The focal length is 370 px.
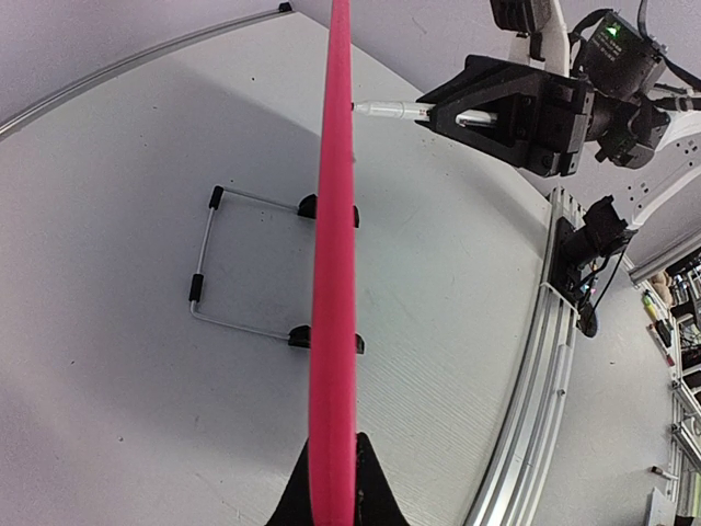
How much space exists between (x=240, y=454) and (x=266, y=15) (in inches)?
31.78

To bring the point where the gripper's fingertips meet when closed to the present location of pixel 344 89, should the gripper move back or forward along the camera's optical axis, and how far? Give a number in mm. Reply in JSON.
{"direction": "back", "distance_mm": 18}

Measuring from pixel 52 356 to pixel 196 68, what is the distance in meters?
0.457

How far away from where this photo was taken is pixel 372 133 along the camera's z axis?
0.570 metres

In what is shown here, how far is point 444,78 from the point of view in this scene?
2.318 ft

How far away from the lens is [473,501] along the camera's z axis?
335 millimetres

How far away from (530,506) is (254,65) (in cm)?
75.5

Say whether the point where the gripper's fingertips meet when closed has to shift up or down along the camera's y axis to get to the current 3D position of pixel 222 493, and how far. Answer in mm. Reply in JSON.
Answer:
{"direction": "down", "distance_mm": 149}

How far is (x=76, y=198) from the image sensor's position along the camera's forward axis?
0.332 metres

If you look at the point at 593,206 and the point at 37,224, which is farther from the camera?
the point at 593,206

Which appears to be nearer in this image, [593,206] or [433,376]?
[433,376]

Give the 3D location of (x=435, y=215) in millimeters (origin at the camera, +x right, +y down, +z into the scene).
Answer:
(137, -60, 529)

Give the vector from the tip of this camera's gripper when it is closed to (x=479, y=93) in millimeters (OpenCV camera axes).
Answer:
(80, -146, 99)

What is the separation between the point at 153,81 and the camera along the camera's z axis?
0.457 m

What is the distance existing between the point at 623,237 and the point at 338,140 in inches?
23.99

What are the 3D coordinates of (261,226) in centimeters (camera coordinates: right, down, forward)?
(-8.9, -3.3, 40.7)

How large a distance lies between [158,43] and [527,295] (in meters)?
0.736

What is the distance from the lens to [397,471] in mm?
326

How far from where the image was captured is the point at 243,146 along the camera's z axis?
1.498 ft

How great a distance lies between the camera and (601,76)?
0.218m

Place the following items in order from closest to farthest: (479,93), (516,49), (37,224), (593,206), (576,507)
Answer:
(479,93)
(516,49)
(37,224)
(576,507)
(593,206)

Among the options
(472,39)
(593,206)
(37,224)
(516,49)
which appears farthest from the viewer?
(472,39)

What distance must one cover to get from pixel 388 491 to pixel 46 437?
0.317m

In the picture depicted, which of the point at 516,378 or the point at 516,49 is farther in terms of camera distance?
the point at 516,378

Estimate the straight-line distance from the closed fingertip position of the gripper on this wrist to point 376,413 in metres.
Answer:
0.280

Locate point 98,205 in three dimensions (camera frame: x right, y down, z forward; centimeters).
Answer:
(-26.1, -5.5, 34.0)

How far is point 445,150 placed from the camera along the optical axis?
631mm
